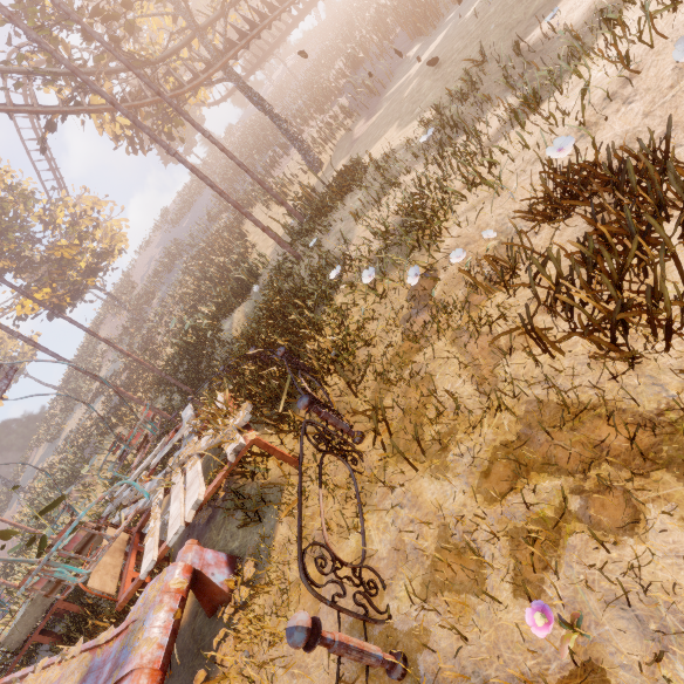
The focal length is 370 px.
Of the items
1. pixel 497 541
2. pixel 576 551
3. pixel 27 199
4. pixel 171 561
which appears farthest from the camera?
pixel 27 199

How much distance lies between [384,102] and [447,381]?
18.8 m

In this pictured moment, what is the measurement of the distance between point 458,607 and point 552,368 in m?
1.60

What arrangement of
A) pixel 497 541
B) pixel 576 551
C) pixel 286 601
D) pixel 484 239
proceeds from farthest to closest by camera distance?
pixel 484 239, pixel 286 601, pixel 497 541, pixel 576 551

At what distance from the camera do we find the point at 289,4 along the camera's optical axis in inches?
800

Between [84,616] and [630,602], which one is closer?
[630,602]

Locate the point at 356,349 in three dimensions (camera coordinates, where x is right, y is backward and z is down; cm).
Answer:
(21, -502, 11)

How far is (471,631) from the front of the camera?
1.84 meters

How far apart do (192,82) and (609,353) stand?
21652mm

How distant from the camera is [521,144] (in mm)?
4278

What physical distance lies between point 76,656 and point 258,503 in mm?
2254

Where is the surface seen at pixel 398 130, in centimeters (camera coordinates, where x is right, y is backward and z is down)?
(160, -1057, -584)

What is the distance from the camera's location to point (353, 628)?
8.23 feet

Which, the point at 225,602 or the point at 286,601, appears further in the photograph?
the point at 225,602

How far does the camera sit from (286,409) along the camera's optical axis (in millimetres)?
5820

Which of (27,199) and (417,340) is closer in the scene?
(417,340)

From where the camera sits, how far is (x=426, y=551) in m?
2.42

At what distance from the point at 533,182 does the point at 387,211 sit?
3552 mm

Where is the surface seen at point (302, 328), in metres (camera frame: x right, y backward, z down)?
(-0.69, -6.74, -0.23)

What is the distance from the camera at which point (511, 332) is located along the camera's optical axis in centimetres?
287

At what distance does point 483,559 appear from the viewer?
6.46 feet

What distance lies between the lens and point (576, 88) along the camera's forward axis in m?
4.24

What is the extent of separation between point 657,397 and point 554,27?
748 centimetres
